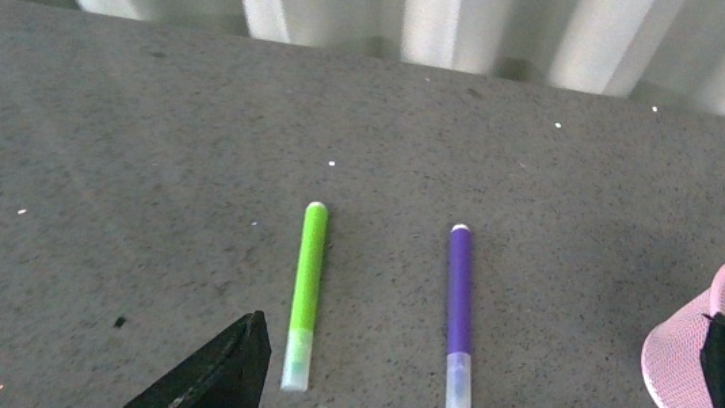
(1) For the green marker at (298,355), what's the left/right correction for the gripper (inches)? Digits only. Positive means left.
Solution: +3.5
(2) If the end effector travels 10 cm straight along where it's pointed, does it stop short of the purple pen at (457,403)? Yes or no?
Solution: Yes
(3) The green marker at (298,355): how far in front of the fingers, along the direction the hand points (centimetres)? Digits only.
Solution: 16.8
